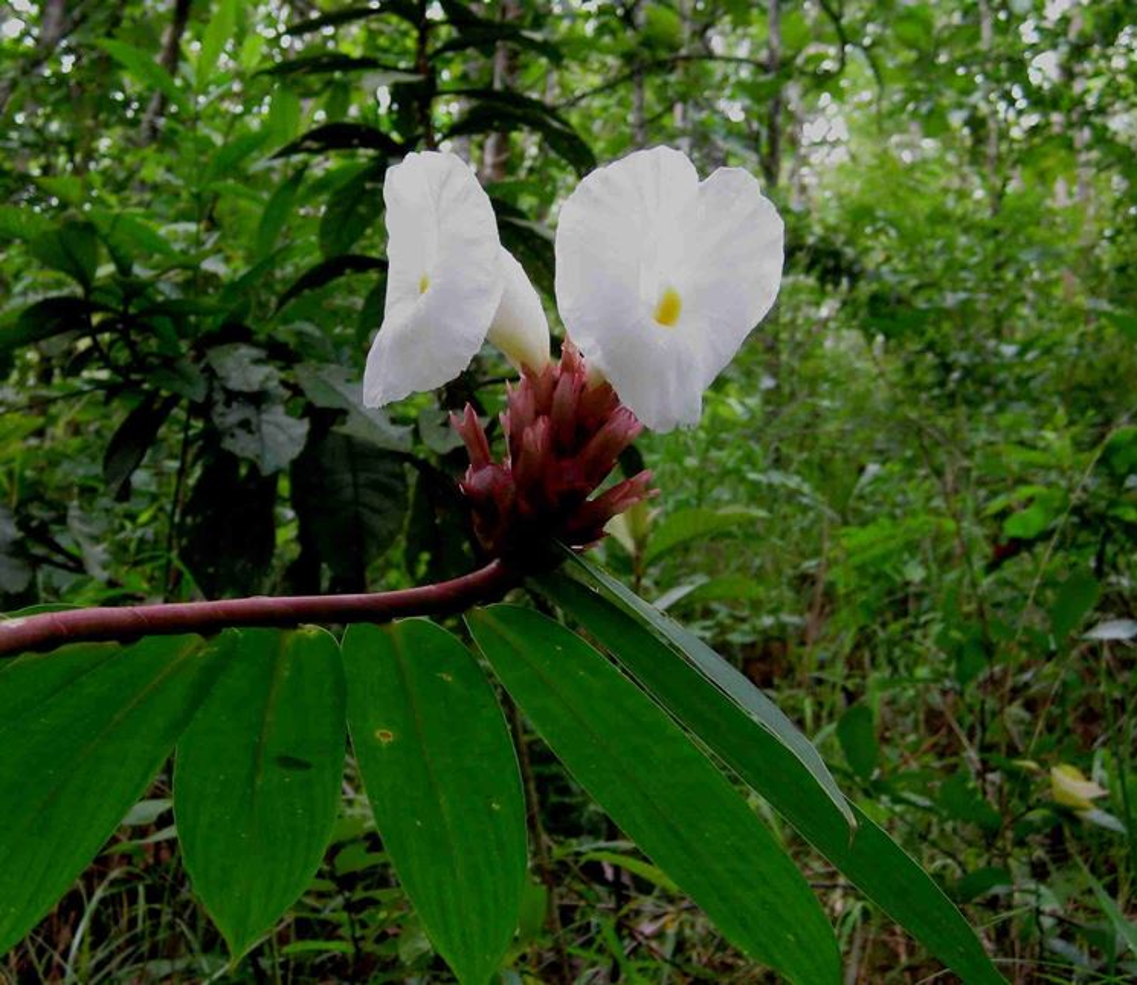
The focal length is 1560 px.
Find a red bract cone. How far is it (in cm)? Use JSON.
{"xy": [551, 461], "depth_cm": 46.9}
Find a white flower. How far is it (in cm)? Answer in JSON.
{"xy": [666, 275], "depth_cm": 48.0}
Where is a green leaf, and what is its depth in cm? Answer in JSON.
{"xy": [263, 778], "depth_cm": 46.6}
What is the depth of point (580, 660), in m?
0.469
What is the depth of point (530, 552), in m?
0.464
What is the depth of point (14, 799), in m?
0.437
